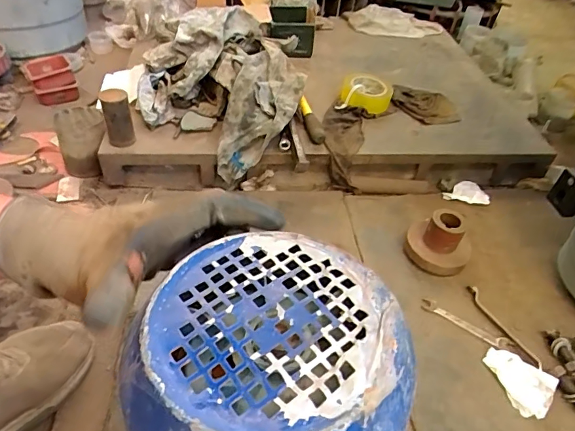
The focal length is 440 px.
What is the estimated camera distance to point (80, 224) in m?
0.32

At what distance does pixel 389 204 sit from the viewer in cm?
94.0

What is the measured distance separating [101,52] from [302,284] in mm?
1359

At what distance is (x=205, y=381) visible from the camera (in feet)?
0.70

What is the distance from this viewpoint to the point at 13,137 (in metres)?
1.02

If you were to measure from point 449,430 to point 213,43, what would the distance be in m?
0.84

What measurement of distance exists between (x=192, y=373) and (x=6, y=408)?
438 mm

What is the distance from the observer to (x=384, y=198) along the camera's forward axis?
0.95 metres

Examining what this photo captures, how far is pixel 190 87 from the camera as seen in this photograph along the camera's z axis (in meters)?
0.95

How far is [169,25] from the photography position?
1026 millimetres

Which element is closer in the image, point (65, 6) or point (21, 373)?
point (21, 373)

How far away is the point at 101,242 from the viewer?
0.30 metres

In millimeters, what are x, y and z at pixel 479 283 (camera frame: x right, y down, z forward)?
(351, 124, 806)

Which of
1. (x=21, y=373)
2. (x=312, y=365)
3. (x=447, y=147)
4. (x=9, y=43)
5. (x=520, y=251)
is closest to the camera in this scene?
(x=312, y=365)

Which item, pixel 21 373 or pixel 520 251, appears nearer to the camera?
pixel 21 373

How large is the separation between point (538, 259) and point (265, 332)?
812 mm

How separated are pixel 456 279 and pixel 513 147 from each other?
0.37 meters

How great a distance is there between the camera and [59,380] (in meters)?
0.58

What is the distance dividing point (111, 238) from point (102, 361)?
409 mm

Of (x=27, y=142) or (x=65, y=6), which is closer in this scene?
(x=27, y=142)

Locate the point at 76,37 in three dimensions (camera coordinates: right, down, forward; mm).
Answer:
(-643, -545, 1349)

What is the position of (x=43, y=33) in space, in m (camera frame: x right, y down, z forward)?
(-0.701, -0.524, 1.270)

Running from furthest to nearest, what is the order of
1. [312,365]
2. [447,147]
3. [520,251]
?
[447,147] > [520,251] > [312,365]
